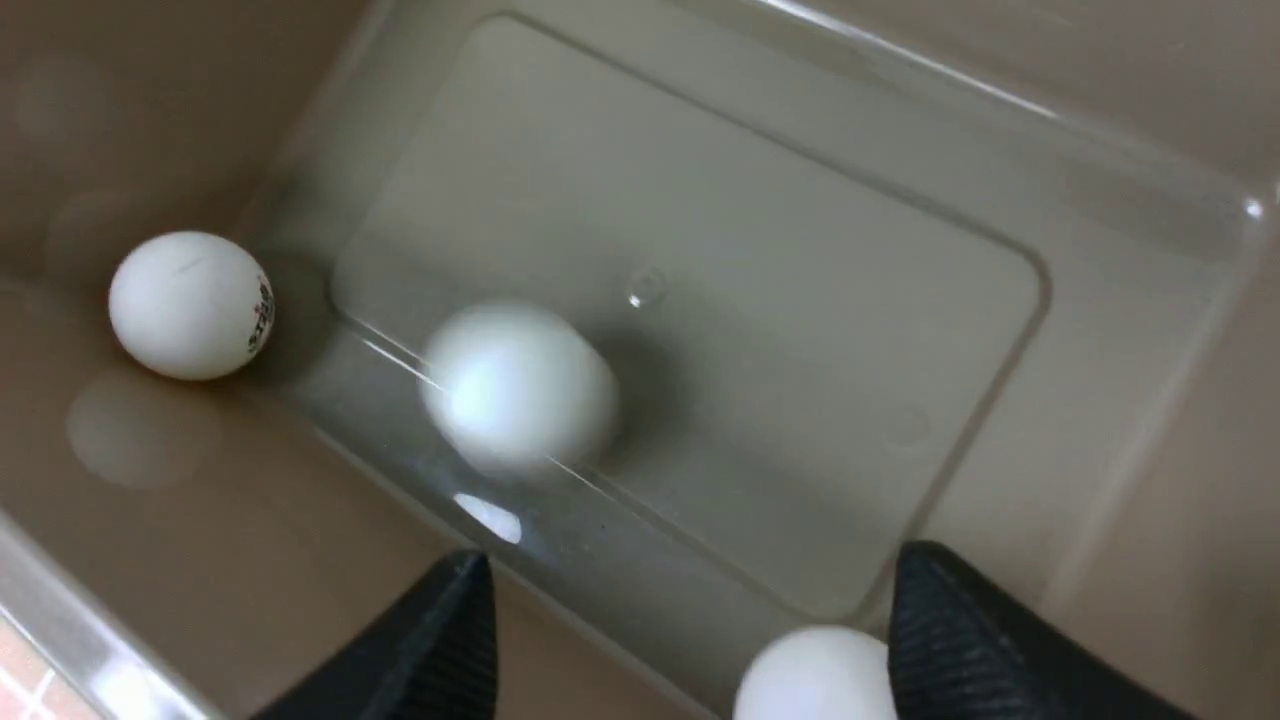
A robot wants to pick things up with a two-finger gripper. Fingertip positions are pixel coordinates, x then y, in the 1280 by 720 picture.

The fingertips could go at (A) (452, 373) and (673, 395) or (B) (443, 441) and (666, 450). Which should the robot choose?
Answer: A

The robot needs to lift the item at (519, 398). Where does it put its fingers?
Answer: [[440, 349], [692, 429]]

